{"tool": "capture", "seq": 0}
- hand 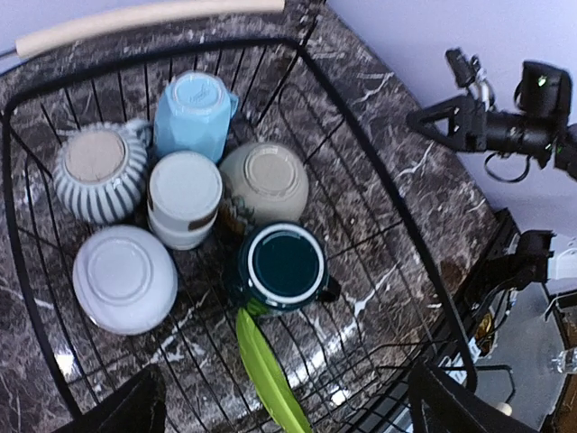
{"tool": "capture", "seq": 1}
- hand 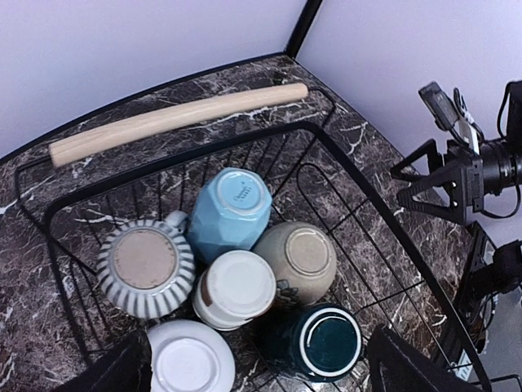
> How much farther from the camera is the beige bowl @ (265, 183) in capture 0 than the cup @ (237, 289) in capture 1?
2.7 inches
